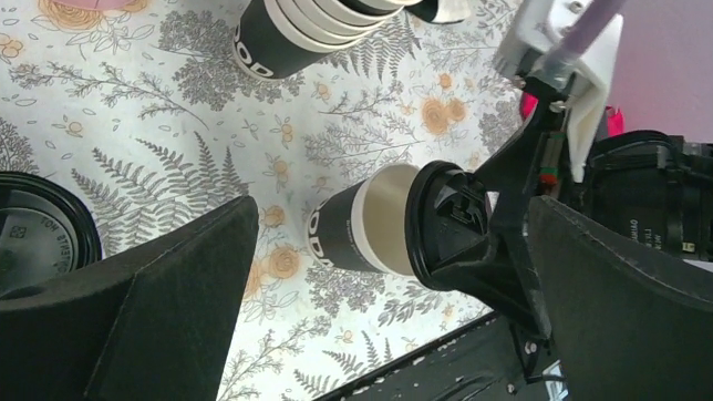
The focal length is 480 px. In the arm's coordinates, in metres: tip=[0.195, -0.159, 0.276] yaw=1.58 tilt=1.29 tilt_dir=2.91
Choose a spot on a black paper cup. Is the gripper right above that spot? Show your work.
Black paper cup: pixel (355, 228)
Spot straight below the gripper: (164, 257)
Gap right in the picture ≈ 0.100 m
Gap up in the picture ≈ 0.020 m
Picture right, in the arm's axes = (cos(yaw), sin(yaw)) = (cos(1.58), sin(1.58)) = (-0.009, 1.000)
Picture up, in the arm's axes = (-sin(yaw), cos(yaw)) = (-1.000, -0.009)
Move = gap right * picture right + gap up * picture up = 0.100 * (-0.009, 1.000) + 0.020 * (-1.000, -0.009) = (-0.021, 0.100) m
New position = tip + move = (0.195, -0.159) + (-0.021, 0.100) = (0.174, -0.059) m
Length of the move = sqrt((-0.021)^2 + 0.100^2) = 0.102 m
Lined up (within 0.02 m)? 0.102 >= 0.02, so no
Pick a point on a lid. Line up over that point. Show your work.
Lid: pixel (13, 228)
Spot straight below the gripper: (164, 257)
Gap right in the picture ≈ -0.091 m
Gap up in the picture ≈ 0.007 m
Picture right, in the arm's axes = (cos(yaw), sin(yaw)) = (cos(1.58), sin(1.58)) = (-0.009, 1.000)
Picture up, in the arm's axes = (-sin(yaw), cos(yaw)) = (-1.000, -0.009)
Move = gap right * picture right + gap up * picture up = -0.091 * (-0.009, 1.000) + 0.007 * (-1.000, -0.009) = (-0.006, -0.091) m
New position = tip + move = (0.195, -0.159) + (-0.006, -0.091) = (0.189, -0.250) m
Length of the move = sqrt((-0.006)^2 + (-0.091)^2) = 0.091 m
Lined up before the move (within 0.02 m)? 0.091 >= 0.02, so no
